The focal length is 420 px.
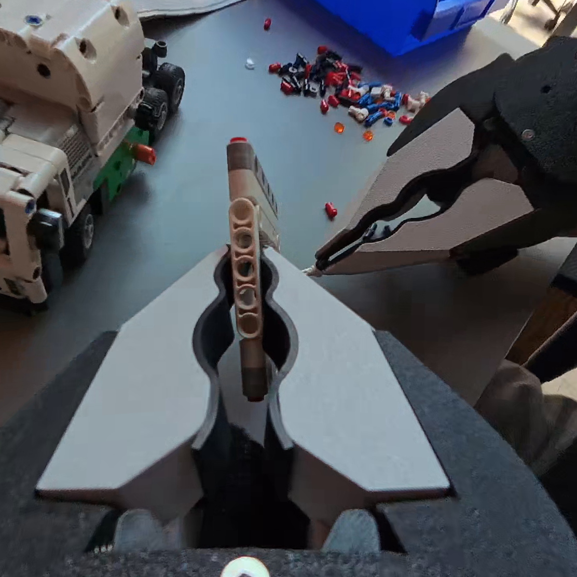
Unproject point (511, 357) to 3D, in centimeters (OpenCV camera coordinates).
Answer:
(49.7, 16.0, 99.8)

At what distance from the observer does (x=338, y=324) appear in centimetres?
10.0

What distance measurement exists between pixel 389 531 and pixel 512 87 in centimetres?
21.9

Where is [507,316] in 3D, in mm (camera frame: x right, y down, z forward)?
(138, 19, 283)

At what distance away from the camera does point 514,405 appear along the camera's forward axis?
400 mm

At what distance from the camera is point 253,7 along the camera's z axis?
42.0 centimetres

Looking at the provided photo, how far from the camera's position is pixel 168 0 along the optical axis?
36.8cm

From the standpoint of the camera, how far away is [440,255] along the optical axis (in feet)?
0.701

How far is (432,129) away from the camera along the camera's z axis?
221 mm

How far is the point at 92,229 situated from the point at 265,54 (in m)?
0.256

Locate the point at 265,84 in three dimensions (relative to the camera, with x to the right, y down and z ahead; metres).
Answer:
(-0.022, -0.169, 0.350)

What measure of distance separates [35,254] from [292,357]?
12.5 centimetres

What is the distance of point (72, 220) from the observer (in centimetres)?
18.0

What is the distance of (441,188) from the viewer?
9.33 inches

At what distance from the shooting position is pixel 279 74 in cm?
36.4
